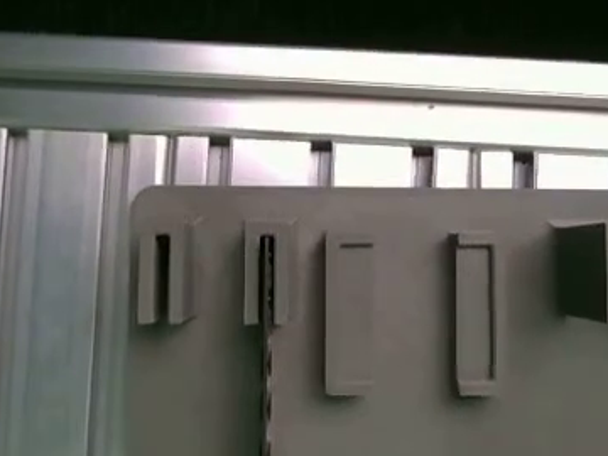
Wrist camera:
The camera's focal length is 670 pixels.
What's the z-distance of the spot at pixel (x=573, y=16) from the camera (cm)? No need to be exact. 108 cm
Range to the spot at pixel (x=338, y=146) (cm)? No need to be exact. 26 cm
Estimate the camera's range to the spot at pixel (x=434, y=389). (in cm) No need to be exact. 25 cm
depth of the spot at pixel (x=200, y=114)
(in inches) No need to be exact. 10 in
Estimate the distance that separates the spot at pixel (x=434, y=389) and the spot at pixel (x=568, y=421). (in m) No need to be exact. 0.05 m
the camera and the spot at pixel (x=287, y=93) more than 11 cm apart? yes
